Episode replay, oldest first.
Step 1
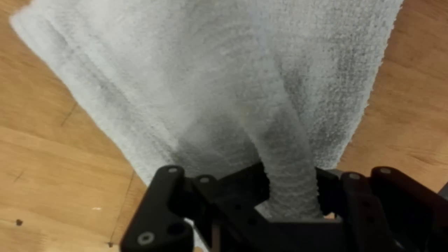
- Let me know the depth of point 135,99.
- 14.7 centimetres
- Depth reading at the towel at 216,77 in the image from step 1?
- 13.7 centimetres
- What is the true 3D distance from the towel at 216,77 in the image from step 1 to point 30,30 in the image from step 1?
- 9.6 centimetres
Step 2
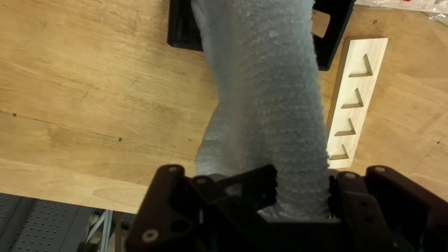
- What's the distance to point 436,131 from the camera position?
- 44.6 centimetres
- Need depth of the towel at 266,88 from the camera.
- 13.2 centimetres
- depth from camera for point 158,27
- 30.7 centimetres
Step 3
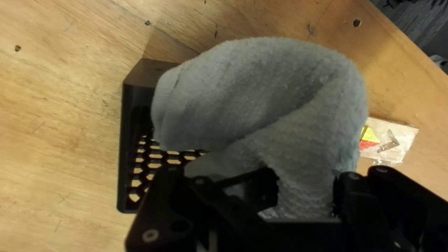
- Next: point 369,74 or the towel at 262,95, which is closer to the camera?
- the towel at 262,95
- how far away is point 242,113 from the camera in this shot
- 14.0 centimetres
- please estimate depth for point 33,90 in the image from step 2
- 32.7 centimetres
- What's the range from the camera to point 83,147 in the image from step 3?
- 27.1 centimetres
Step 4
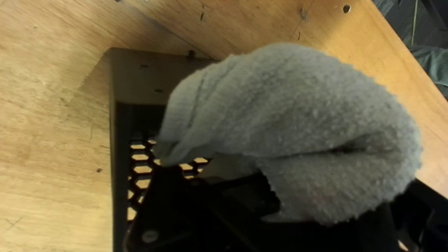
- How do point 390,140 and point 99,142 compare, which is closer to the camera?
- point 390,140
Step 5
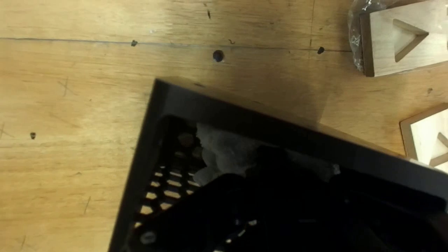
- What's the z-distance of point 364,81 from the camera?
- 23.7 centimetres
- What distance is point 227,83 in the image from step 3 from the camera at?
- 13.6 centimetres
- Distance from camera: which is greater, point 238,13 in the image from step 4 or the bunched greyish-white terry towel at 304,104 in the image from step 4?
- point 238,13 in the image from step 4
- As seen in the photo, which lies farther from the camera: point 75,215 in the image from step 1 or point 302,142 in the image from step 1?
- point 75,215 in the image from step 1
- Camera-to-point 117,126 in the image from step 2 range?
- 36.8 centimetres
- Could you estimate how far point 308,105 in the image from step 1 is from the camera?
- 14.3 centimetres
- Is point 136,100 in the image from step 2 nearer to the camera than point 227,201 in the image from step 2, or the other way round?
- point 227,201 in the image from step 2
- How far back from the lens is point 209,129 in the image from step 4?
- 9.5 centimetres
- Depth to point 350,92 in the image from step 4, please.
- 8.1 centimetres
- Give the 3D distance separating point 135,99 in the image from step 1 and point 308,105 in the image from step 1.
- 9.8 centimetres
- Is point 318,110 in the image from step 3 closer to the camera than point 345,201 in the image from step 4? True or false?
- false
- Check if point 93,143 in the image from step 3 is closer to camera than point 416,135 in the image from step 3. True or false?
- true
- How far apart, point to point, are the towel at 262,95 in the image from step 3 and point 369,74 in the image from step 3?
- 24.2 centimetres
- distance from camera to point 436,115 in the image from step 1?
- 17.8 centimetres
